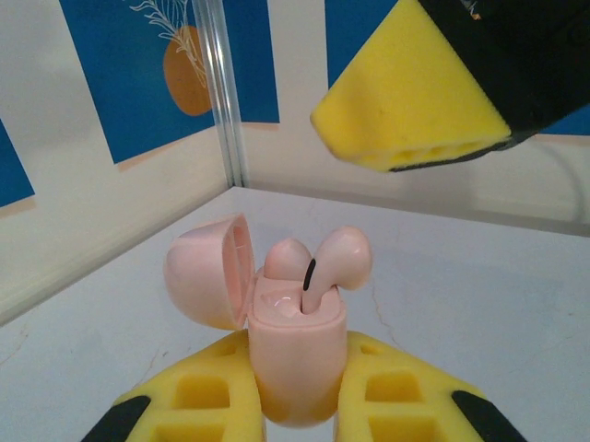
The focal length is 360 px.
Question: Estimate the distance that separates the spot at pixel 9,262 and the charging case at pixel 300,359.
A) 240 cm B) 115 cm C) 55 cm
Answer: C)

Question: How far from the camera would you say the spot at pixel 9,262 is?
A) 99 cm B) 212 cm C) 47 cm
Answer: C)

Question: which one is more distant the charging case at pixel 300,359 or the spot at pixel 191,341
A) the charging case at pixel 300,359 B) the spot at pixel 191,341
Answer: B)

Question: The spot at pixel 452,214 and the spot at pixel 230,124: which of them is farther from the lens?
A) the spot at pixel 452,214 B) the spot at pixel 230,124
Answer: B)

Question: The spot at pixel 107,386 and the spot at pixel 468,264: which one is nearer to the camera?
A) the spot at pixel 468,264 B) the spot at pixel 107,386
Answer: B)

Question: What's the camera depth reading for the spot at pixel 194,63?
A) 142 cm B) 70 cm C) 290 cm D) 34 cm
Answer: B)

